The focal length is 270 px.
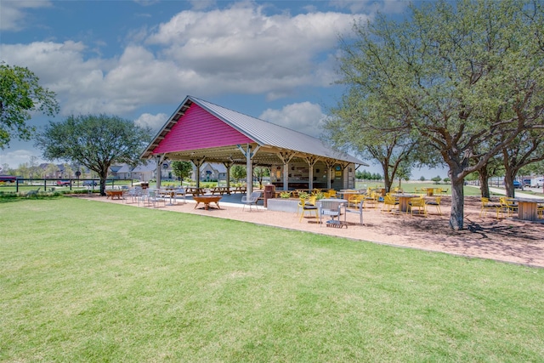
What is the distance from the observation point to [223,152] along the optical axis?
21.2 meters

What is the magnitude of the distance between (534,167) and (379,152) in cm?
2022

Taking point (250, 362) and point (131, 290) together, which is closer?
point (250, 362)

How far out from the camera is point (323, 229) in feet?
29.0

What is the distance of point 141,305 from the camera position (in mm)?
3531

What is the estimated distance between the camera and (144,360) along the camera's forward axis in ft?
8.23

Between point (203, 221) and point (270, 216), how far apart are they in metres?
2.90

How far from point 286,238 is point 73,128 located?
25.5 metres

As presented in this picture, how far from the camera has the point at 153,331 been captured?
2.95 meters

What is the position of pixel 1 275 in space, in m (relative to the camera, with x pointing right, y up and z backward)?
(-4.60, -1.59, -4.57)

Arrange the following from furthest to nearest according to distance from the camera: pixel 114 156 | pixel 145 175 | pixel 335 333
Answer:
pixel 145 175
pixel 114 156
pixel 335 333

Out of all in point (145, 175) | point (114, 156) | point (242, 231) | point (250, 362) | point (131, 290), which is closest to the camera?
point (250, 362)

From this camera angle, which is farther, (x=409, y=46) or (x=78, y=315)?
(x=409, y=46)

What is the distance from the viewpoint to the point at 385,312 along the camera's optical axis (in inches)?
134

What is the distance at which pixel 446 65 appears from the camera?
816cm

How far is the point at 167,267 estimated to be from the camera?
4.97 m

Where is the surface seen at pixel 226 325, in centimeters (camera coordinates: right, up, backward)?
(-52, -165, -309)

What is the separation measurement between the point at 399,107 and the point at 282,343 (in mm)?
7821

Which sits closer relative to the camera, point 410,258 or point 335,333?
point 335,333

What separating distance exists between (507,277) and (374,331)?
3.38 meters

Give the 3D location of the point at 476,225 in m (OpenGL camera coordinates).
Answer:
(7.39, -1.60, -9.73)

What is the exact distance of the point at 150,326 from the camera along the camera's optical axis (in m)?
3.06

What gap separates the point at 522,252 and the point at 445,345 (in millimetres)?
5340
